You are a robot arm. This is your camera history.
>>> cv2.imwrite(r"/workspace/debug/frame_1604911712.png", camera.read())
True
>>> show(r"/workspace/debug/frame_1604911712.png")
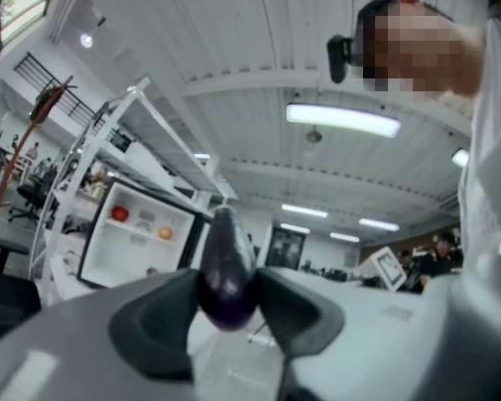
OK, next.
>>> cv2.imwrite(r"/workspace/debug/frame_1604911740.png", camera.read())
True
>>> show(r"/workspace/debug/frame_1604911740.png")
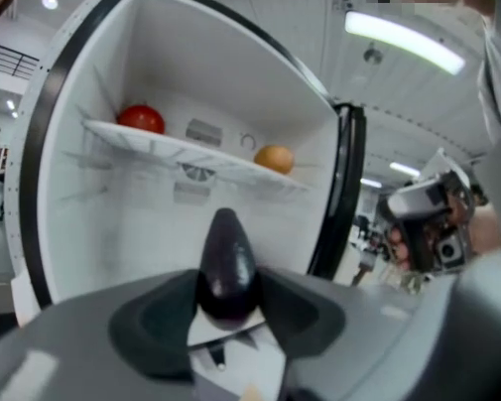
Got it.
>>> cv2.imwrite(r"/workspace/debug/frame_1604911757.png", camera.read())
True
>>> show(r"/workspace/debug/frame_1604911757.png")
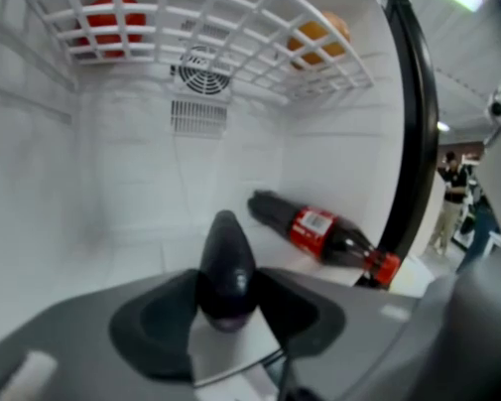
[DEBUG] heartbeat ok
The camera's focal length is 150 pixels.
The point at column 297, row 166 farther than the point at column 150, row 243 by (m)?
0.09 m

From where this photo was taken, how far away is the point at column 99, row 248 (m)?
0.13 m

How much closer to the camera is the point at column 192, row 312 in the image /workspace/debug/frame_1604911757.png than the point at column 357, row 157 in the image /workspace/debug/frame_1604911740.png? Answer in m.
0.17 m

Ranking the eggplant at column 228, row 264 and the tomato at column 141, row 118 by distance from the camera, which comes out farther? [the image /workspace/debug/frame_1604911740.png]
the tomato

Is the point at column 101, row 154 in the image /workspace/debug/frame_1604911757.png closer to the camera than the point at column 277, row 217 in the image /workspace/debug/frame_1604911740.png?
yes

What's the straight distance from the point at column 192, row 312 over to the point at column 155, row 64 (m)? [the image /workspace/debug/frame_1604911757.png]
0.28 m

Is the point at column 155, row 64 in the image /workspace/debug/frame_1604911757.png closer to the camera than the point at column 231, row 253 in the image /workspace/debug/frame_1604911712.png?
no

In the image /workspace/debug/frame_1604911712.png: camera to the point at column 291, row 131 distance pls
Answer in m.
2.10 m

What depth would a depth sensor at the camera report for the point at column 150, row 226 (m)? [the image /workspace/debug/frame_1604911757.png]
0.19 m

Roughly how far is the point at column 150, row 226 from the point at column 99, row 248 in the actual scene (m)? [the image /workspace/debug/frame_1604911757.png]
0.08 m

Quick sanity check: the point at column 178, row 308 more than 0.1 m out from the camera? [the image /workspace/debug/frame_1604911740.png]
no

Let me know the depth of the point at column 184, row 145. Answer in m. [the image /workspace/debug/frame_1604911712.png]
1.25 m

